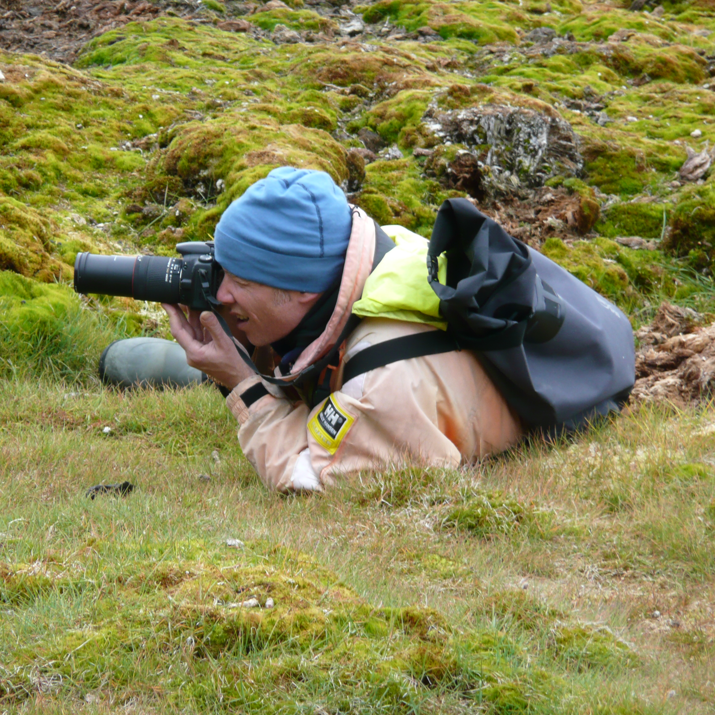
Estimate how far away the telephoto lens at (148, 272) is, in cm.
1252.0
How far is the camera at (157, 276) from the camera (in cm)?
1252.0
